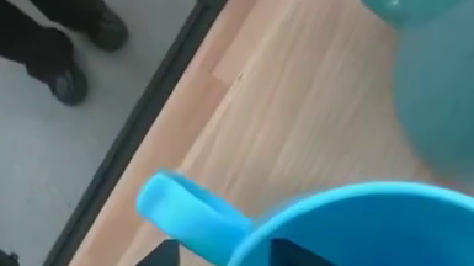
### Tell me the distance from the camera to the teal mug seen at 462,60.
11.4 centimetres.

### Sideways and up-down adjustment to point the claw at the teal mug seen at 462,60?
Right 6.9 centimetres, up 4.9 centimetres.

